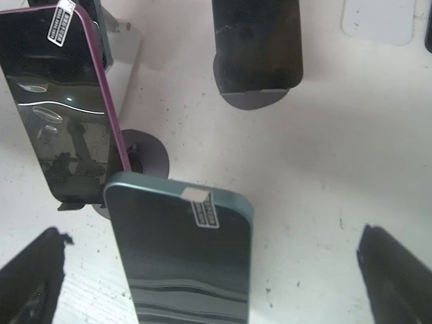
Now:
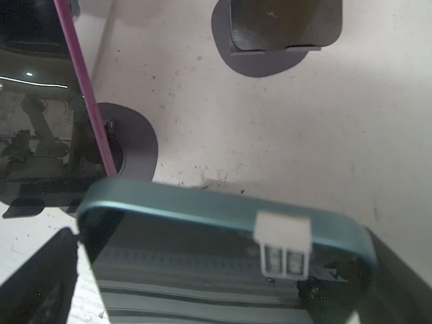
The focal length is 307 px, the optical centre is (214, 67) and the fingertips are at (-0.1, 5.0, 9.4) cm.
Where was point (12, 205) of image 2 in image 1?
[63, 202]
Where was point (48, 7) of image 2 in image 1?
[92, 72]
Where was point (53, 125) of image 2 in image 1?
[92, 147]
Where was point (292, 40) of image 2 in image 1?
[264, 84]
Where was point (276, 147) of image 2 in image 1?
[261, 166]
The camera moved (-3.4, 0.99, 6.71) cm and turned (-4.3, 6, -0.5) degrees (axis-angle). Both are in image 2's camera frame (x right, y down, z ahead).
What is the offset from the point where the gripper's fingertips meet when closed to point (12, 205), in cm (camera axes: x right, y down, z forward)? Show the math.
In image 1: (63, 202)
Lens distortion: small, but non-square pixels can throw off triangulation
Estimated depth ≈ 17.2 cm
Right of the camera ≈ -11.4 cm
Down from the camera ≈ 7.3 cm
Offset = (right, down, depth) - fingertips = (-11.4, 7.3, 17.2) - (-0.1, 5.0, 9.4) = (-11.3, 2.3, 7.8) cm
If I closed now, would that point be between the fingertips? no
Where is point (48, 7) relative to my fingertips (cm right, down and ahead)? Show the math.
In image 1: (92, 72)
Lens distortion: small, but non-square pixels can throw off triangulation
Estimated depth ≈ 12.0 cm
Right of the camera = (x - centre x) × depth / focal length = (48 - 214) × 12.0 / 307 = -6.5 cm
Down from the camera = (y - centre y) × depth / focal length = (7 - 67) × 12.0 / 307 = -2.3 cm
Offset = (right, down, depth) - fingertips = (-6.5, -2.3, 12.0) - (-0.1, 5.0, 9.4) = (-6.4, -7.3, 2.6) cm
If I closed now, would that point be between the fingertips? no
